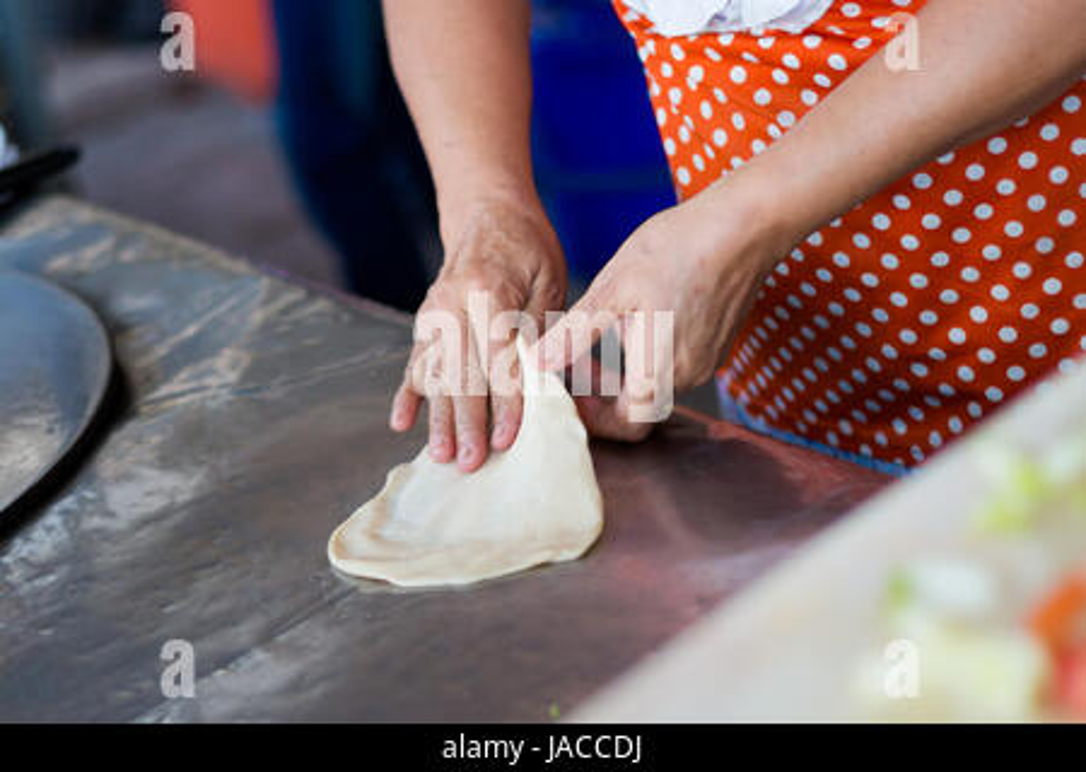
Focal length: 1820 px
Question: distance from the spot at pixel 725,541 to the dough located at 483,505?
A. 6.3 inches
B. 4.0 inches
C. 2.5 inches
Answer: A

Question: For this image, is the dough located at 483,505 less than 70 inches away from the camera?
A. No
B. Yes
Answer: B

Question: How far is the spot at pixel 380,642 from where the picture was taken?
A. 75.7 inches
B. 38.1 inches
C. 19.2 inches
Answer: B

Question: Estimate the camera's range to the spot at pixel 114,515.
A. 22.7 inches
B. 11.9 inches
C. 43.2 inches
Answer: C

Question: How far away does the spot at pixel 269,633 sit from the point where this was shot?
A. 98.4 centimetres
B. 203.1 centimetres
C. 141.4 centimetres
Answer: A

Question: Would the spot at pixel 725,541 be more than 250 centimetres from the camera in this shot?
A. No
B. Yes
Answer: A

